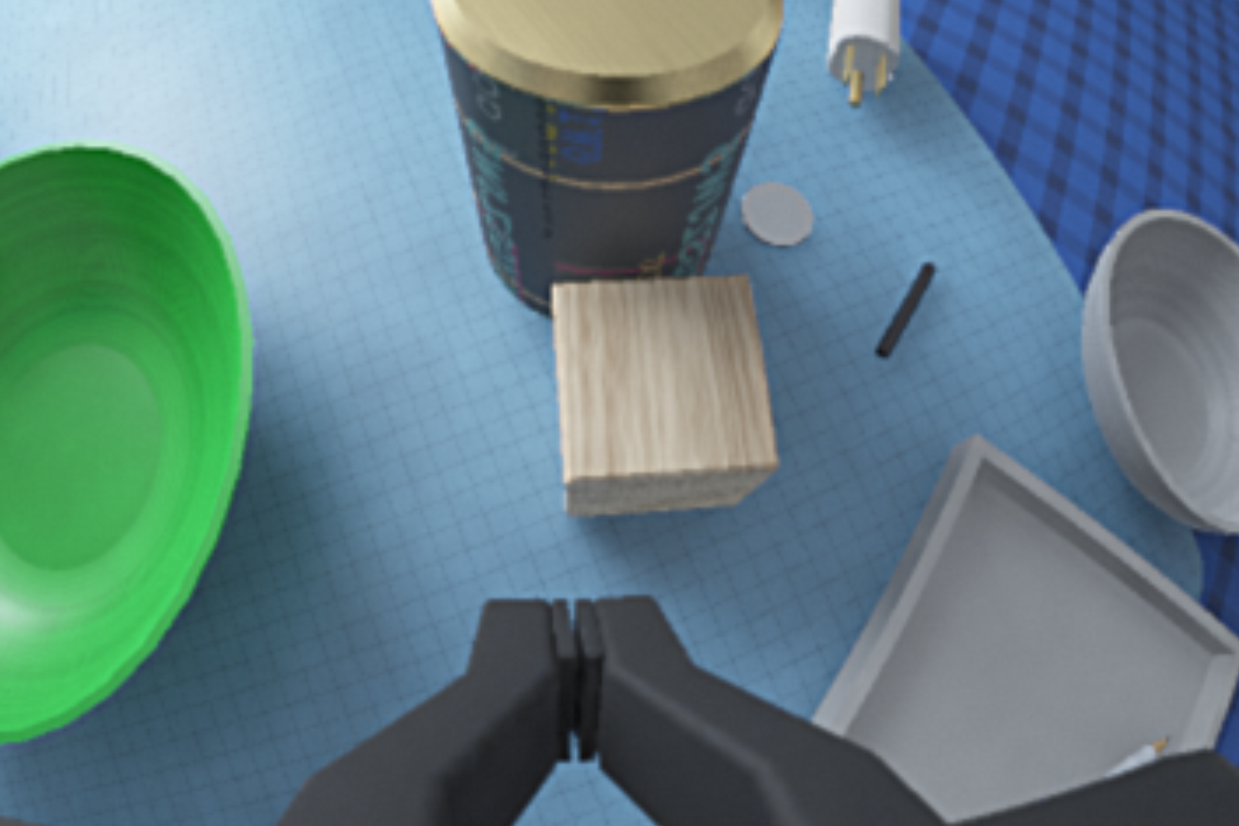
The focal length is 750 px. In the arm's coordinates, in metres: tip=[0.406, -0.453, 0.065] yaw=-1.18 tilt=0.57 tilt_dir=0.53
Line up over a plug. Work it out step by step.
Plug: at (866, 33)
Where the gripper would land: (568, 645)
Offset right in the image ≈ 0.114 m
Offset up in the image ≈ 0.198 m
Image right, in the arm's axes = (cos(yaw), sin(yaw)) = (cos(-1.18), sin(-1.18)) = (0.381, -0.925)
Image up, in the arm's axes = (-sin(yaw), cos(yaw)) = (0.925, 0.381)
Move = offset right · image right + offset up · image up = 0.114 · (0.381, -0.925) + 0.198 · (0.925, 0.381) = (0.227, -0.030) m
Goal = tip + move = (0.406, -0.453) + (0.227, -0.030) = (0.633, -0.483) m
Length of the move = √(0.227² + (-0.030)²) = 0.229 m
Lined up before moving (within 0.02 m)? 0.229 ≥ 0.02, so no
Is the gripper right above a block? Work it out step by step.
Block: at (659, 393)
Where the gripper would land: (568, 645)
Offset right in the image ≈ 0.022 m
Offset up in the image ≈ 0.056 m
Image right, in the arm's axes = (cos(yaw), sin(yaw)) = (cos(-1.18), sin(-1.18)) = (0.381, -0.925)
Image up, in the arm's axes = (-sin(yaw), cos(yaw)) = (0.925, 0.381)
Move = offset right · image right + offset up · image up = 0.022 · (0.381, -0.925) + 0.056 · (0.925, 0.381) = (0.060, 0.001) m
Goal = tip + move = (0.406, -0.453) + (0.060, 0.001) = (0.466, -0.452) m
Length of the move = √(0.060² + 0.001²) = 0.060 m
Lined up (within 0.02 m)? 0.060 ≥ 0.02, so no
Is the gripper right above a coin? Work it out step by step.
Coin: at (775, 215)
Where the gripper would land: (568, 645)
Offset right in the image ≈ 0.073 m
Offset up in the image ≈ 0.134 m
Image right, in the arm's axes = (cos(yaw), sin(yaw)) = (cos(-1.18), sin(-1.18)) = (0.381, -0.925)
Image up, in the arm's axes = (-sin(yaw), cos(yaw)) = (0.925, 0.381)
Move = offset right · image right + offset up · image up = 0.073 · (0.381, -0.925) + 0.134 · (0.925, 0.381) = (0.152, -0.016) m
Goal = tip + move = (0.406, -0.453) + (0.152, -0.016) = (0.558, -0.469) m
Length of the move = √(0.152² + (-0.016)²) = 0.153 m
Lined up (within 0.02 m)? 0.153 ≥ 0.02, so no
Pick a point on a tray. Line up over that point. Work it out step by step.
Tray: at (1023, 649)
Where the gripper would land: (568, 645)
Offset right in the image ≈ 0.141 m
Offset up in the image ≈ -0.013 m
Image right, in the arm's axes = (cos(yaw), sin(yaw)) = (cos(-1.18), sin(-1.18)) = (0.381, -0.925)
Image up, in the arm's axes = (-sin(yaw), cos(yaw)) = (0.925, 0.381)
Move = offset right · image right + offset up · image up = 0.141 · (0.381, -0.925) + (-0.013) · (0.925, 0.381) = (0.042, -0.135) m
Goal = tip + move = (0.406, -0.453) + (0.042, -0.135) = (0.448, -0.588) m
Length of the move = √(0.042² + (-0.135)²) = 0.141 m
Lined up before moving (within 0.02 m)? 0.141 ≥ 0.02, so no
